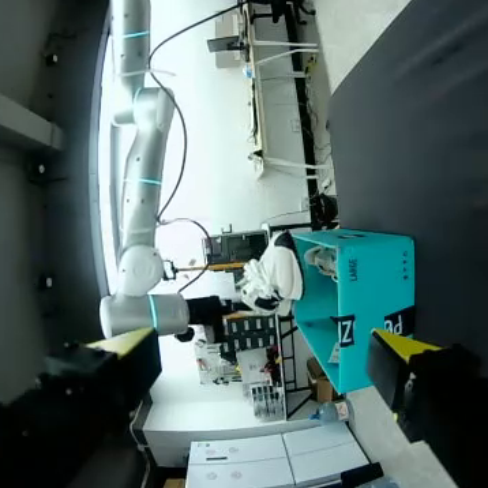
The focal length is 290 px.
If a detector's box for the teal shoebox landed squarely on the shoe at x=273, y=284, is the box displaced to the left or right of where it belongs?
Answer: left
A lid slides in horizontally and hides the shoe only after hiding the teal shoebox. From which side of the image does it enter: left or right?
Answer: right
